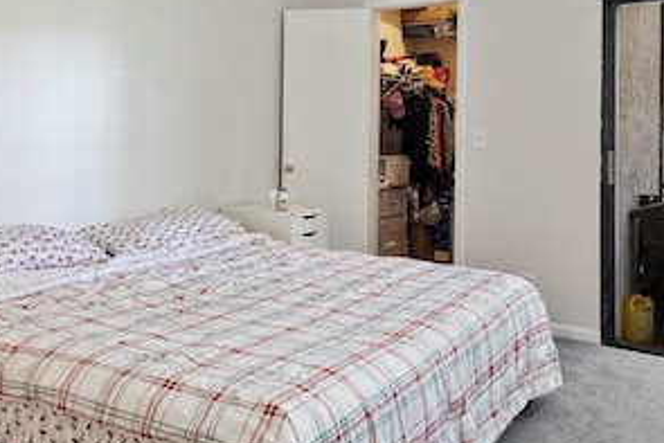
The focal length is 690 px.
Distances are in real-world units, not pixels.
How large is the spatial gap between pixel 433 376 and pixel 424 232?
3.99 metres

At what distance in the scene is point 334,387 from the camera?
1.82 metres

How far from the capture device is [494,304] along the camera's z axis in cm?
275

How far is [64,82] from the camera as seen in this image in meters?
3.33

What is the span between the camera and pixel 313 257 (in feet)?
11.1

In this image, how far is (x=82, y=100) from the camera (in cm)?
344

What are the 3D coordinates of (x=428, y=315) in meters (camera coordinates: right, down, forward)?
(0.32, 0.31, 2.46)

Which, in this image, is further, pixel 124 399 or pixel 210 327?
pixel 210 327

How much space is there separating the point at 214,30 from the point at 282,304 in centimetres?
233

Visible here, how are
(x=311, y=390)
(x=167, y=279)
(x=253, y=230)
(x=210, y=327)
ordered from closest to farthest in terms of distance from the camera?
(x=311, y=390)
(x=210, y=327)
(x=167, y=279)
(x=253, y=230)

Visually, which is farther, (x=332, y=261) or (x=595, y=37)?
(x=595, y=37)

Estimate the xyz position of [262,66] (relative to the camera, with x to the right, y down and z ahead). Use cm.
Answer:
(-49, -108, 468)

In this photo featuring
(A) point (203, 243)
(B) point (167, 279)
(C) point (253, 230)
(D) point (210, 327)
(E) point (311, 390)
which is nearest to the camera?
(E) point (311, 390)

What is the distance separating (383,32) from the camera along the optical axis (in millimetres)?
5828

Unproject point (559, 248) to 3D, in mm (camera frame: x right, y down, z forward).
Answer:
(1305, 132, 4223)

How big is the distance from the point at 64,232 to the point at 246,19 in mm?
2079

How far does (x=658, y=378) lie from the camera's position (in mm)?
3617

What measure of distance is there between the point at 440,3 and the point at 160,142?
2.02 metres

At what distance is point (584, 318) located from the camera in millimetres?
4189

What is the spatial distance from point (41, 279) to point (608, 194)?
119 inches

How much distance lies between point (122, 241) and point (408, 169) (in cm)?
313

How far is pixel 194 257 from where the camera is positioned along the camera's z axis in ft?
10.9

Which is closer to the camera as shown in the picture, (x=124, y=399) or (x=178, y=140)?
(x=124, y=399)
